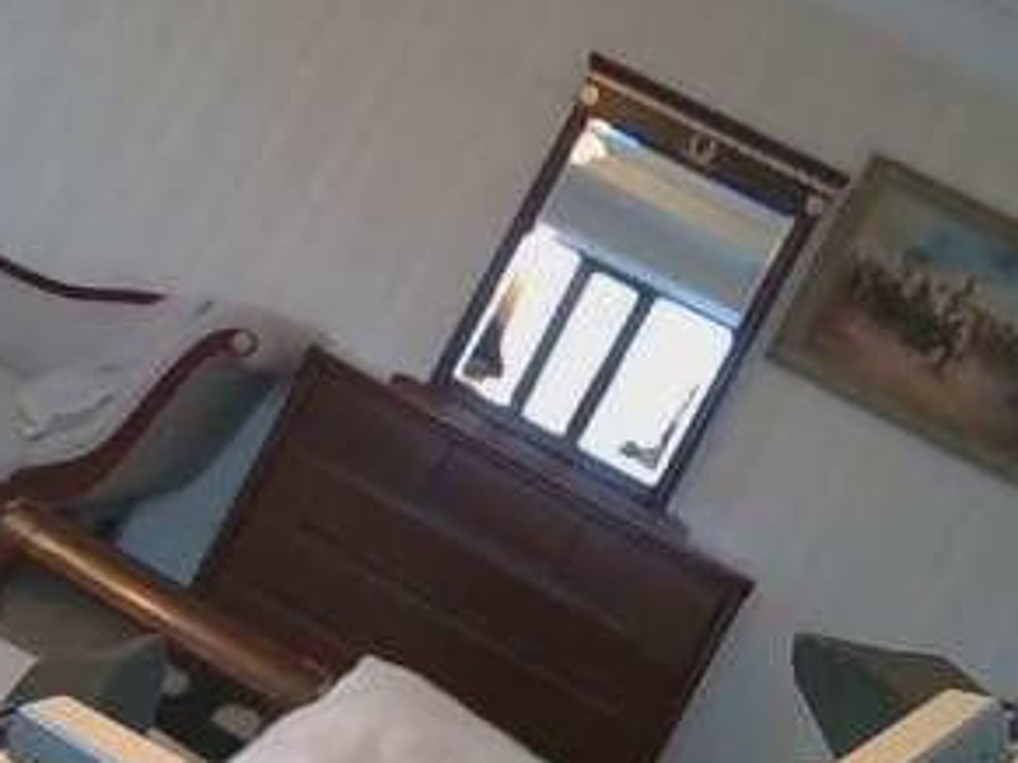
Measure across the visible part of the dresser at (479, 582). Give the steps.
Physical size ~ 113.1 cm
Endpoints: (259, 463), (689, 697)
Apparent size = sqrt((689 - 259)**2 + (697 - 463)**2) = 490 px
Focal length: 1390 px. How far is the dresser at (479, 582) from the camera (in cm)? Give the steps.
Distance from the camera = focal length * physical size / apparent size = 1390 * 113.1 / 490 = 320.8 cm
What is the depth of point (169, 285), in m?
3.81
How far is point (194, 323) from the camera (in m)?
3.15
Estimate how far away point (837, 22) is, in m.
3.62
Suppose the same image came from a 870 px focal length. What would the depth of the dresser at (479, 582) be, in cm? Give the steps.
Distance from the camera = focal length * physical size / apparent size = 870 * 113.1 / 490 = 200.8 cm
